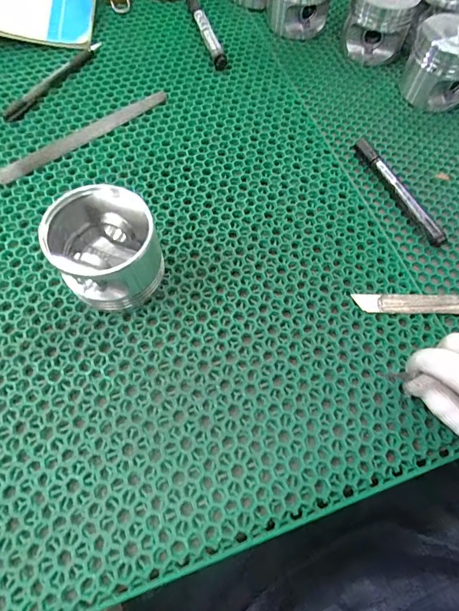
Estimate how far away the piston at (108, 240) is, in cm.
29.8
